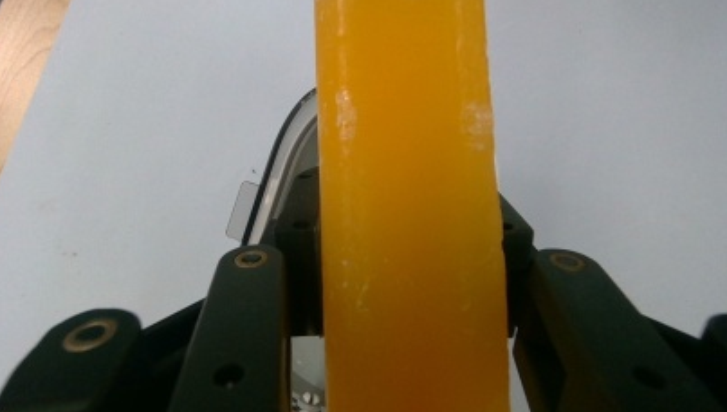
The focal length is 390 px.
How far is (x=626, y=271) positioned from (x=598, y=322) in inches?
6.16

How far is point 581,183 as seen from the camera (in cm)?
19.5

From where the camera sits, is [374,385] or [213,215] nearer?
[374,385]

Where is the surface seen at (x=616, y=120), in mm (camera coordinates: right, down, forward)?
(128, -44, 199)

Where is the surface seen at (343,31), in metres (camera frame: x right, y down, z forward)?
(-0.004, -0.034, 0.078)

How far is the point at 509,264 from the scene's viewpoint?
81 mm

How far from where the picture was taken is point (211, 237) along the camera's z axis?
7.77 inches

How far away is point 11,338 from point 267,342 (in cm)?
21.7

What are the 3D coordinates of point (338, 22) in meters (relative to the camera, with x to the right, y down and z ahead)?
(-0.005, -0.036, 0.078)

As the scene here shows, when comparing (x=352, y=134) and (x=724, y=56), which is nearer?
(x=352, y=134)

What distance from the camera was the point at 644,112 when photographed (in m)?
0.20

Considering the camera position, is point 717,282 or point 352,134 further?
point 717,282

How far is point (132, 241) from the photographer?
0.20 m

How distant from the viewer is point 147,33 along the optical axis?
21.7cm

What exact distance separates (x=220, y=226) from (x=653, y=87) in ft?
0.76

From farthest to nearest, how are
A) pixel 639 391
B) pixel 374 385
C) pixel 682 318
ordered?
1. pixel 682 318
2. pixel 374 385
3. pixel 639 391

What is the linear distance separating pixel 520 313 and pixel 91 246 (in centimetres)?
20.9

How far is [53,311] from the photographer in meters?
0.19

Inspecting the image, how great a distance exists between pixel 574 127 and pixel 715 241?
86 mm

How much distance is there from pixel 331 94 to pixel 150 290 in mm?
167

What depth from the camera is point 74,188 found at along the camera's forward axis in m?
0.20

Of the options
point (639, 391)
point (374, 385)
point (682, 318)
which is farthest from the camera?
point (682, 318)

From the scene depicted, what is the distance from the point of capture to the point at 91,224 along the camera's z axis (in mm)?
201
